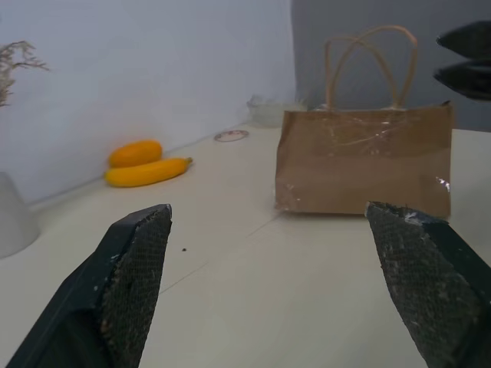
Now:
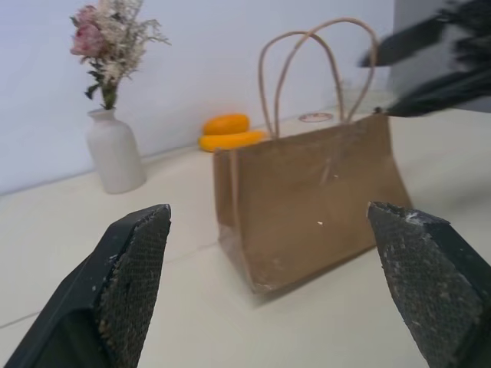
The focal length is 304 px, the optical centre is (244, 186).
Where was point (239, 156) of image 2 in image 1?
moved
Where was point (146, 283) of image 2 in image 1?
on the gripper
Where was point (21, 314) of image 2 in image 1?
out of view
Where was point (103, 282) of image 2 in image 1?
on the gripper
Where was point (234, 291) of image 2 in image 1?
hidden
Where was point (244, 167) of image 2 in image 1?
moved
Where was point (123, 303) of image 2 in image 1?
on the gripper
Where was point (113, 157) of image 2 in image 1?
out of view
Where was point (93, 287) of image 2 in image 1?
on the gripper
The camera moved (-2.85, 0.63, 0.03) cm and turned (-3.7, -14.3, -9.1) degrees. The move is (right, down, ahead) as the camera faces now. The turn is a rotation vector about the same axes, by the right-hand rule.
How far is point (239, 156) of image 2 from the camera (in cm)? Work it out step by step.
Match in image 1: it moved, so can't triangulate
Depth ~ 25.8 cm
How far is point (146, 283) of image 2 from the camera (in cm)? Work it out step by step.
Match in image 1: it moves with the camera, so can't triangulate
Depth ~ 7.9 cm
